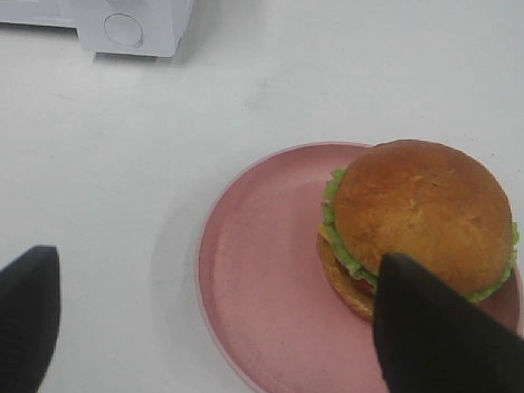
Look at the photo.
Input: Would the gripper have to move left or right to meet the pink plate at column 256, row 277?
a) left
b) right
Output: b
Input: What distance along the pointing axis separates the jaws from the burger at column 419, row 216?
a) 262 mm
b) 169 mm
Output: b
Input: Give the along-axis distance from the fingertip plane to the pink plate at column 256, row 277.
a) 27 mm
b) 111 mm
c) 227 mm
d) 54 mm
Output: c
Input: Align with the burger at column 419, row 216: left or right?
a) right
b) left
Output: a
